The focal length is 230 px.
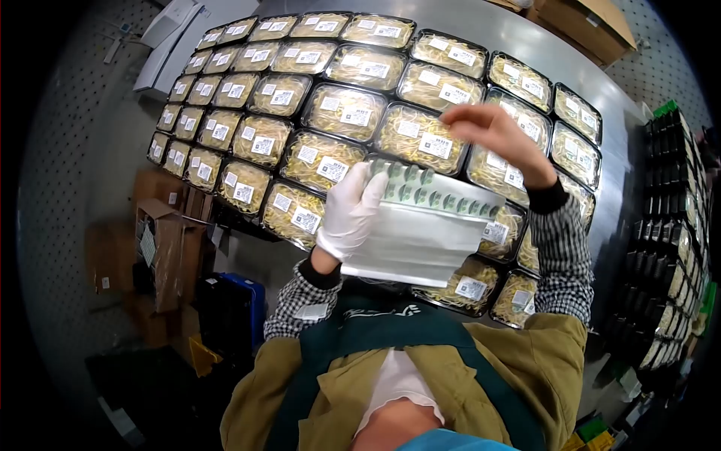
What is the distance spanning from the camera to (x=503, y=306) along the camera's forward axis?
424 mm

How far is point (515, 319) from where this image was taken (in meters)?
0.423

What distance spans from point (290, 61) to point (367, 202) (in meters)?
0.507

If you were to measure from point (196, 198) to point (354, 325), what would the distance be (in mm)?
1970

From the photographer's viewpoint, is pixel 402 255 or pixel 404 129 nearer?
pixel 402 255

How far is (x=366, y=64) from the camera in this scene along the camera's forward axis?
43.0 cm

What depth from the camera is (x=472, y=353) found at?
0.249m

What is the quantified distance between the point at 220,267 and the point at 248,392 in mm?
1878

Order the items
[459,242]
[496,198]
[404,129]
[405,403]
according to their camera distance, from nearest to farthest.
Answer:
1. [405,403]
2. [496,198]
3. [459,242]
4. [404,129]

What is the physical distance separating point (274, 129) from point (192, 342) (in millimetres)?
2063

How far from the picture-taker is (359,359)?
0.234 meters

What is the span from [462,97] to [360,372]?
1.656ft

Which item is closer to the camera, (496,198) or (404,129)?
(496,198)

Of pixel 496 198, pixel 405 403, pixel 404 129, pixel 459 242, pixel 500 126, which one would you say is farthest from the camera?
pixel 404 129

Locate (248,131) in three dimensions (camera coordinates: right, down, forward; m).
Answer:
(-0.311, -0.243, 0.486)

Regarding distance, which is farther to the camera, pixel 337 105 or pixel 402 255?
pixel 337 105

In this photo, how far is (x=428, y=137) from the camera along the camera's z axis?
0.426 m

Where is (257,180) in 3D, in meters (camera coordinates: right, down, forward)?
(-0.281, -0.118, 0.506)

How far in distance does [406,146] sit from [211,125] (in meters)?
0.561

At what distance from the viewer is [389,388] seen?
0.603ft

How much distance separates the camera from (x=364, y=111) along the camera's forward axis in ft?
1.462

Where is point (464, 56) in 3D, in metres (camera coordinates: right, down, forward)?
(0.214, -0.402, 0.399)

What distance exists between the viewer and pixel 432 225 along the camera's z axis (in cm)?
31.6
